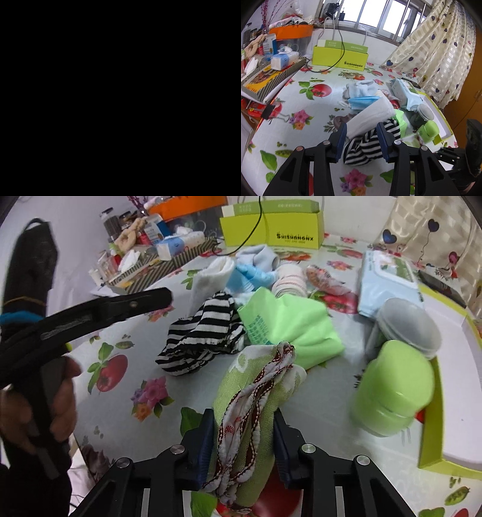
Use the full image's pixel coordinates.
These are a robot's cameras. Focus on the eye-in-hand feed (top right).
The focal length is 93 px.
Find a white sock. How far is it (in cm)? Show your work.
Position in the image: (370, 116)
Endpoints: (361, 110), (375, 127)
Size in the image = sqrt((375 - 361)**2 + (127 - 110)**2) = 22 px
True size ~ 3.8 cm
Distance = focal length * true size / size in the image = 93 * 3.8 / 22 = 16.1 cm
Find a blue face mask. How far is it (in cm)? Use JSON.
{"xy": [361, 102], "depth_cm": 22.2}
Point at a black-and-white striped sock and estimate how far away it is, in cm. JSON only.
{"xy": [366, 149], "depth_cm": 13.1}
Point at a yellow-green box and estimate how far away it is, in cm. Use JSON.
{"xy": [327, 56], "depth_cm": 38.3}
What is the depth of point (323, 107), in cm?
22.3
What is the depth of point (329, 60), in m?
0.40
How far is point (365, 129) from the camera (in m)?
0.15
